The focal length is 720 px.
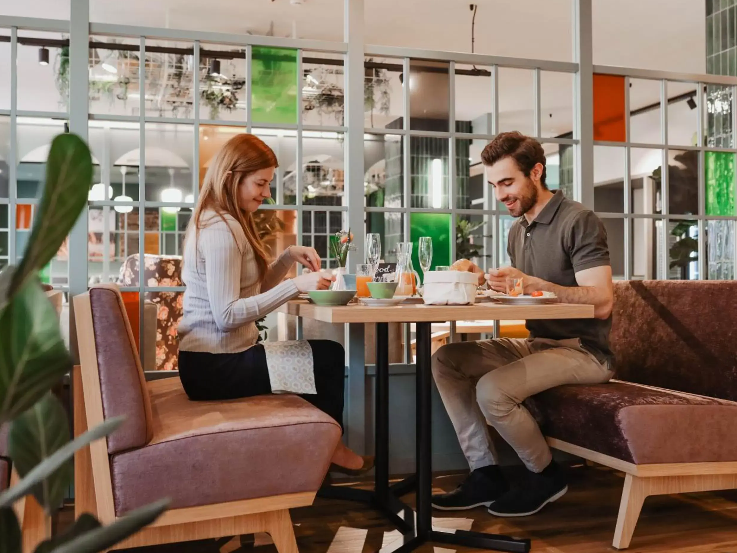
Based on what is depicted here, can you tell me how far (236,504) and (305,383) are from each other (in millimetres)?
531

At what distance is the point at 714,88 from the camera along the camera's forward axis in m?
3.71

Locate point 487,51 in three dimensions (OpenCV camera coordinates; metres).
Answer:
(1.16, -2.18, 6.91)

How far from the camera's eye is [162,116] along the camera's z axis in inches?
113

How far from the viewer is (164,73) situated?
298 cm

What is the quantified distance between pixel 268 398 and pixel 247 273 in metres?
0.42

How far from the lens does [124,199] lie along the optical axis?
2.81 m

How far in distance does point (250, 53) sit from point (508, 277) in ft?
4.79

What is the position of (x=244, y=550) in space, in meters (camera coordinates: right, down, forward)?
(-0.39, 0.86, 2.26)

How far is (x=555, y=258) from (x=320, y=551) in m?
1.29

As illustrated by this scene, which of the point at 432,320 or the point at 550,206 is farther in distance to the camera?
the point at 550,206

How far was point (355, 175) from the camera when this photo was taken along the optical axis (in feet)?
9.86

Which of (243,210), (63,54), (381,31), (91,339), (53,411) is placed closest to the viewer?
(53,411)

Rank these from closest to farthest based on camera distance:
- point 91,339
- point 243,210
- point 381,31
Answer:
point 91,339 → point 243,210 → point 381,31

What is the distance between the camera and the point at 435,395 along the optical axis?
10.3 feet

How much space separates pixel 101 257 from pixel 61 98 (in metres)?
0.70

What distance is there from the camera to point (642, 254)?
1098 centimetres

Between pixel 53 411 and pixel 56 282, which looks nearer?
pixel 53 411

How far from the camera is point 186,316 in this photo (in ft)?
7.63

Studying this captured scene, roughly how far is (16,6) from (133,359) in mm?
4848

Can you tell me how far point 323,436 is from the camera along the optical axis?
6.38 ft

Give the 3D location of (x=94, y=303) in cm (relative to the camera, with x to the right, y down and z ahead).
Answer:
(-69, 7, 182)

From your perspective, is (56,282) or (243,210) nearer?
(243,210)
